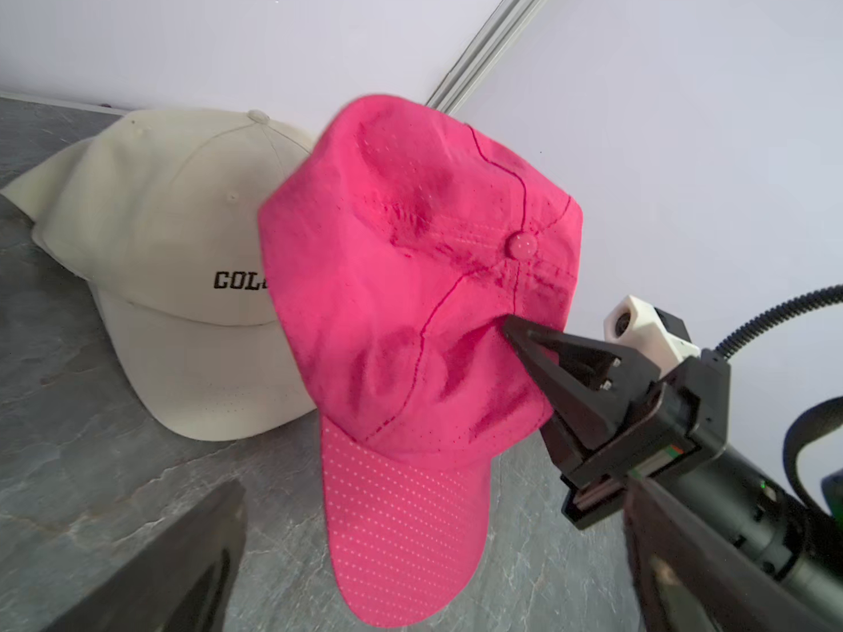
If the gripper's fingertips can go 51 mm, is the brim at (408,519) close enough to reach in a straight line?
Nope

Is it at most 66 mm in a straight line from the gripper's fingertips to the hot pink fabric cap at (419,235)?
Nope

